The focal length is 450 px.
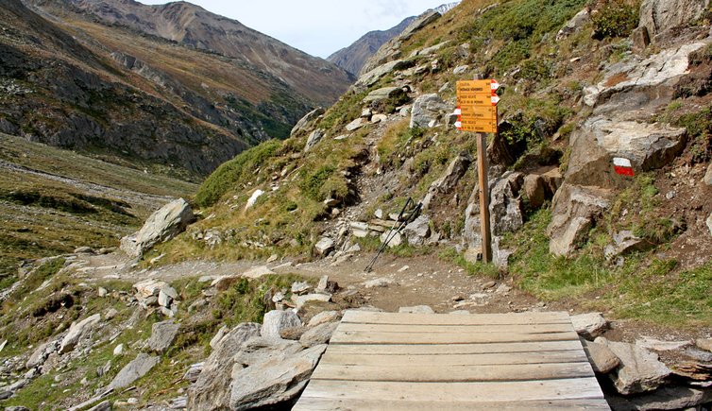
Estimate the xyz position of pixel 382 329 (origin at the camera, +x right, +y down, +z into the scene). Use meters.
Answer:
(0.38, 1.77, 6.39)

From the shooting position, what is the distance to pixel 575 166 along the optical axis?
33.5ft

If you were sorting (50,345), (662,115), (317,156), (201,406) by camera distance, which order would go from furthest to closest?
(317,156) > (50,345) > (662,115) > (201,406)

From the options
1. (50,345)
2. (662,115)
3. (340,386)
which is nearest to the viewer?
(340,386)

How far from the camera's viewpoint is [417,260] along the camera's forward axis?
1278 cm

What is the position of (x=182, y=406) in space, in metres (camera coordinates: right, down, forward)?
(-3.29, 3.82, 8.48)

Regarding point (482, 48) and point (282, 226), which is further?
point (482, 48)

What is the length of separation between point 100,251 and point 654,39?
96.5ft

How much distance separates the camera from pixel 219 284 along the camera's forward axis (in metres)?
14.8

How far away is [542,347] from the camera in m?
5.73

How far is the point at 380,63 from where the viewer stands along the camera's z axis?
33906 mm

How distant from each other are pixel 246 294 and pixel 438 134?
8866 mm

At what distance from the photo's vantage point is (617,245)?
8.59 meters

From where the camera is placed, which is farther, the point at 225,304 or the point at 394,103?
the point at 394,103

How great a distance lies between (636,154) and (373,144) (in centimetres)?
1253

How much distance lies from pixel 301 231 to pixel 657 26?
1283 centimetres

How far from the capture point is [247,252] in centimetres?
1811

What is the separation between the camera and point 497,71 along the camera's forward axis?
19.0 m

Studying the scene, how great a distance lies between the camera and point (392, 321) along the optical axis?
664cm

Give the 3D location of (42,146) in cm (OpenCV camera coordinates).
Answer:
(-4562, -853, 6519)

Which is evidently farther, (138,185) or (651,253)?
(138,185)

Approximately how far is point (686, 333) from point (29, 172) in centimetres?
6001

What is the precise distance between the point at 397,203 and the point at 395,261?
8.47ft
